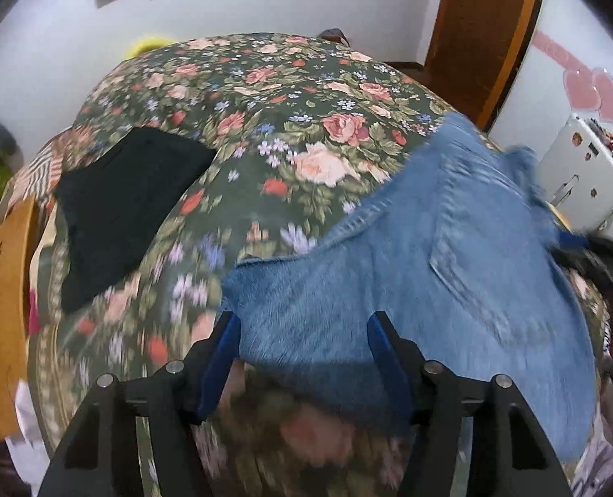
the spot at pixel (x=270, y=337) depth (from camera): 12 centimetres
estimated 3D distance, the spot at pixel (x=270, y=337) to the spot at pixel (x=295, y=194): 12 centimetres
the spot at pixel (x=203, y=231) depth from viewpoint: 17 centimetres
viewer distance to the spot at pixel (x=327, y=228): 19 centimetres
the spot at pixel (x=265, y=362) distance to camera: 12 centimetres
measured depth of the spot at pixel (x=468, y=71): 134 centimetres
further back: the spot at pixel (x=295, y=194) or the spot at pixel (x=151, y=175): the spot at pixel (x=151, y=175)
